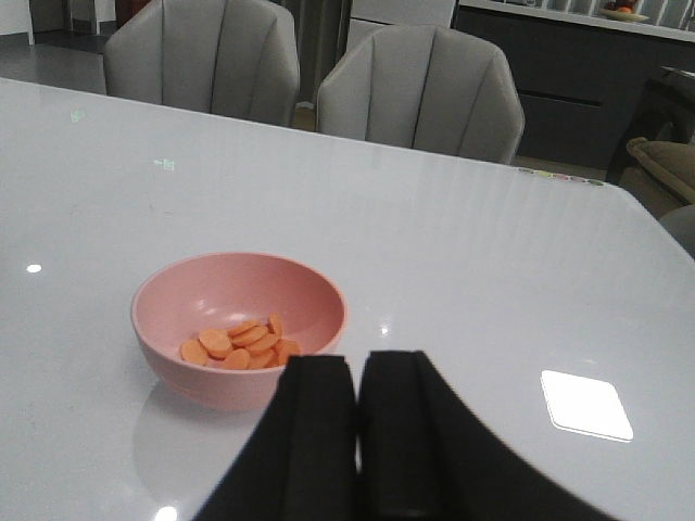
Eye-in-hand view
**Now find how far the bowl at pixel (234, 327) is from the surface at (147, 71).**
Roughly 1081 mm.

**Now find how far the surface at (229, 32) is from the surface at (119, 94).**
Roughly 301 mm.

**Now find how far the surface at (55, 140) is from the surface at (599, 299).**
Roughly 687 mm.

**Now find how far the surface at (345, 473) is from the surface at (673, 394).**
Roughly 430 mm.

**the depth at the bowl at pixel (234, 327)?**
Roughly 398 mm.

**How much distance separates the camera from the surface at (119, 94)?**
Roughly 1271 mm.

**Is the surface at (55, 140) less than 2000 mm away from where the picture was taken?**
Yes.

